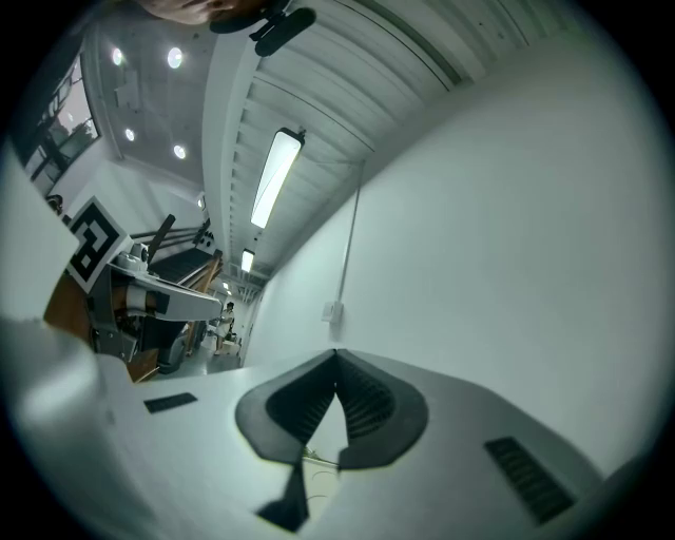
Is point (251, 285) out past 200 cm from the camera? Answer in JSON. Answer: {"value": true}
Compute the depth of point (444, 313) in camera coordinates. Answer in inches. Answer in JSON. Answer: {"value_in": 12.3}
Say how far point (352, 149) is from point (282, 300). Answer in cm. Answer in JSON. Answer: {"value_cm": 163.8}
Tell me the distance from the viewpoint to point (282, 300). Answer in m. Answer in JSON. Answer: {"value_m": 1.688}
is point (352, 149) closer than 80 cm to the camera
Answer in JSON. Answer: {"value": false}
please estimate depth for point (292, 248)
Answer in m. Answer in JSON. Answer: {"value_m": 2.431}
